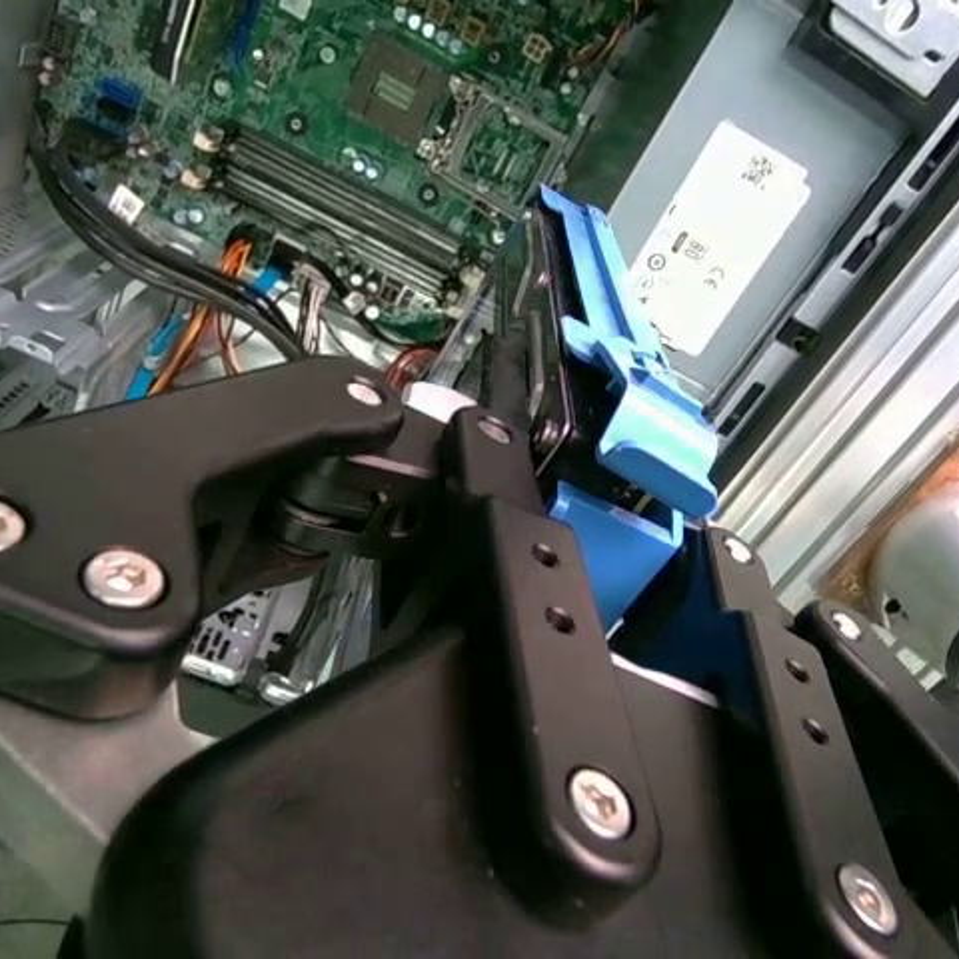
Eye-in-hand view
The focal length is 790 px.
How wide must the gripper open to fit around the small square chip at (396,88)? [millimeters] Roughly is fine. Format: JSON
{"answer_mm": 43}

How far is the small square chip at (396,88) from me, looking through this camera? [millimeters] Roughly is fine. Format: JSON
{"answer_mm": 391}

